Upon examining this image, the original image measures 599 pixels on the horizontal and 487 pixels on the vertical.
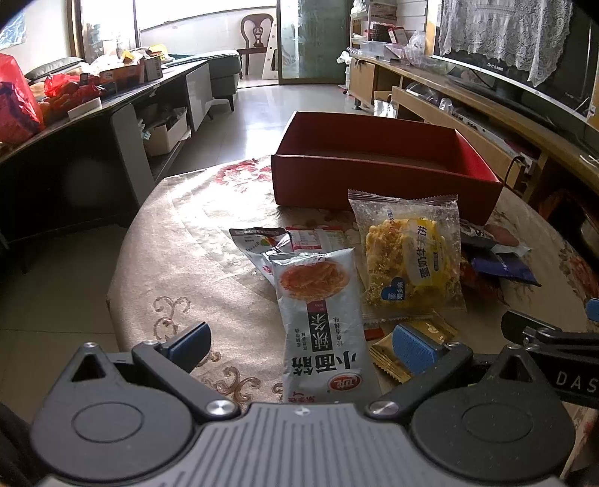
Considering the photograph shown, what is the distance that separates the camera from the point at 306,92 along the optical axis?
80.78 inches

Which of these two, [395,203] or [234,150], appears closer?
[395,203]

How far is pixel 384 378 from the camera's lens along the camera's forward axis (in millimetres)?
191

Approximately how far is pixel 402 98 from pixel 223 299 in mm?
949

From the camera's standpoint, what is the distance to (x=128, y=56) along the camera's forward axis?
0.715m

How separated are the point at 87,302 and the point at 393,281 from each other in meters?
0.668

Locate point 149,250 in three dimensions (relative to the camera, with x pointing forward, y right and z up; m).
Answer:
(0.286, -0.175, 0.011)

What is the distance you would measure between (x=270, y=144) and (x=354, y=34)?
4.545 feet

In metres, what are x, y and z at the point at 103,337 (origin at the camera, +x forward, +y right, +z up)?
(0.471, -0.427, -0.166)

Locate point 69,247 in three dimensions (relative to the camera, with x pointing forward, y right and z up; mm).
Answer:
(592, -669, 38)

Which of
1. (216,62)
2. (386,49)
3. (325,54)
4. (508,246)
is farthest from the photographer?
(325,54)

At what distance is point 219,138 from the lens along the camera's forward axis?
1.254 metres

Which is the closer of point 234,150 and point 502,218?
point 502,218

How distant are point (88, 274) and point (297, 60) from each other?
2672mm

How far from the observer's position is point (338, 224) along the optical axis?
0.314 meters

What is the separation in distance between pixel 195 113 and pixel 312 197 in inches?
41.15

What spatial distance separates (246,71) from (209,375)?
145.64 inches

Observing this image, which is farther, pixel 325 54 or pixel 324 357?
pixel 325 54

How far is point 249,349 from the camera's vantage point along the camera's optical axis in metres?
0.210

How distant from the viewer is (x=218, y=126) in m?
1.390

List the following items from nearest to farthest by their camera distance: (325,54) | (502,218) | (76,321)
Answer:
(502,218) < (76,321) < (325,54)

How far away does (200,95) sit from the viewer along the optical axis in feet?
3.690

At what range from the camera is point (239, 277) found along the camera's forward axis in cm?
26.0
